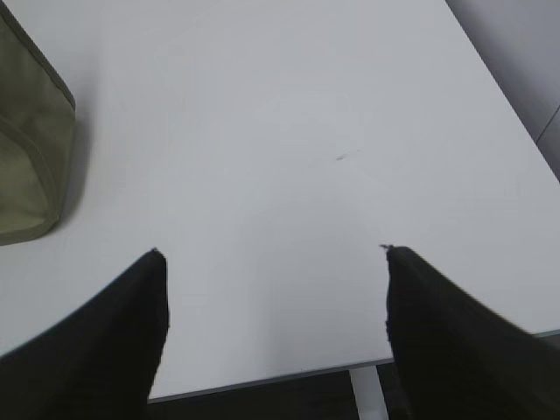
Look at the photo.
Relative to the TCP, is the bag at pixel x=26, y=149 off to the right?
No.
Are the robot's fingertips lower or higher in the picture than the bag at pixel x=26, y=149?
Lower.
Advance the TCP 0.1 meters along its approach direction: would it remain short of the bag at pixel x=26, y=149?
Yes.
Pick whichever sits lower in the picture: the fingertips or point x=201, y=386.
Point x=201, y=386.
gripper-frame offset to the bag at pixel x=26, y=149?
0.195 meters left; 0.036 meters down; 0.233 meters forward.
